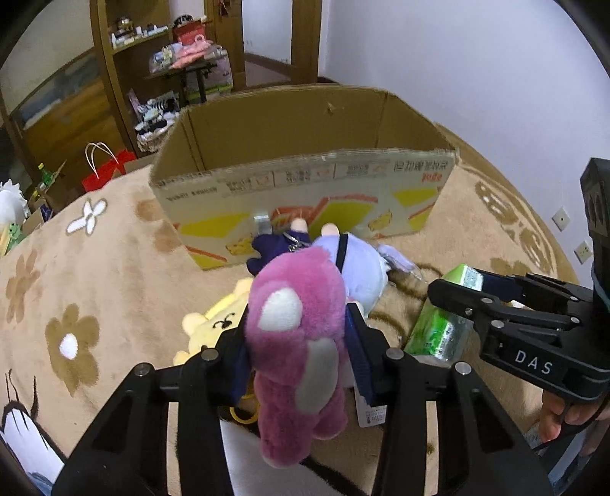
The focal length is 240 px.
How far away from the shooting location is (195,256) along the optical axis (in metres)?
0.194

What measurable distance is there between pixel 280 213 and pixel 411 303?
0.467 feet

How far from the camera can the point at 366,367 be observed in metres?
0.071

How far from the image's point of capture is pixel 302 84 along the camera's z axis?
1.737 meters

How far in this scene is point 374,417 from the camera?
0.144 metres

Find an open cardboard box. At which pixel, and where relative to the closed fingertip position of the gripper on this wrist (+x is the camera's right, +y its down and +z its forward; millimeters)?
[305, 183], offset (3, -79, 24)

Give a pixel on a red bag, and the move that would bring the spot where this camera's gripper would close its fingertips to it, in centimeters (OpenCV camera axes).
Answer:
[107,172], offset (-67.7, -30.2, 44.5)

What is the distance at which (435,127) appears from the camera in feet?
0.578

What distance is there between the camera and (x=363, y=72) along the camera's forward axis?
4.330 ft

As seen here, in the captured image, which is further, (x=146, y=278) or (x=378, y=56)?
(x=378, y=56)

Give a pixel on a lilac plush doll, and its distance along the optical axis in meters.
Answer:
(358, 267), 0.164 meters

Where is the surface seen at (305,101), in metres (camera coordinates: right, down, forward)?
(0.004, -0.168, 0.230)

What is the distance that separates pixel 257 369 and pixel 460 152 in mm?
526

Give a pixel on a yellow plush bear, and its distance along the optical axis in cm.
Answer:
(214, 324), 13.0 cm

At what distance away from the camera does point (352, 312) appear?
4.11 inches

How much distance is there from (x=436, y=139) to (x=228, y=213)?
0.648 ft

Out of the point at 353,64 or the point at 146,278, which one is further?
the point at 353,64

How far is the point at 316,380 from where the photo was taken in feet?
0.309

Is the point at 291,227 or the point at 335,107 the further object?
the point at 335,107

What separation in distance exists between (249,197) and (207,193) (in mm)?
29

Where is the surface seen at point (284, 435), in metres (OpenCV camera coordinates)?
(-0.009, 0.090, 0.087)

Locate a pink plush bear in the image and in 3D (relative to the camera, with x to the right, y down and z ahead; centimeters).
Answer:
(297,332), at (-0.2, 3.4, 9.1)
